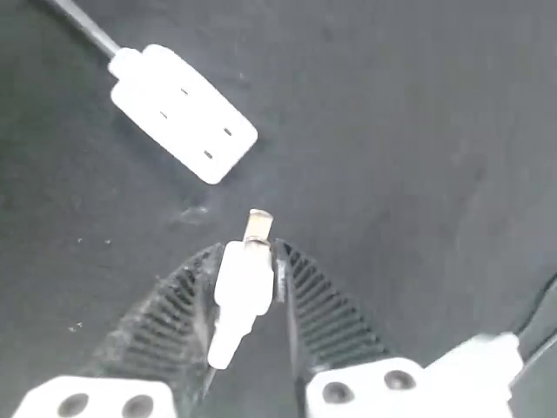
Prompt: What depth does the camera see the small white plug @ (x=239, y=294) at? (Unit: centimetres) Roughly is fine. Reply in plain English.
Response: From the lens, the small white plug @ (x=239, y=294) is about 11 cm away.

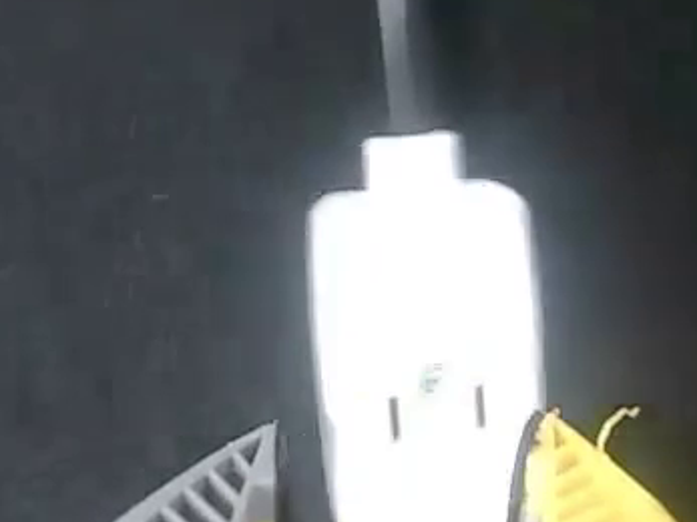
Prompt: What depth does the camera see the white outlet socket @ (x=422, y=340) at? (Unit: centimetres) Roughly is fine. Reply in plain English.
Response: From the lens, the white outlet socket @ (x=422, y=340) is about 12 cm away.

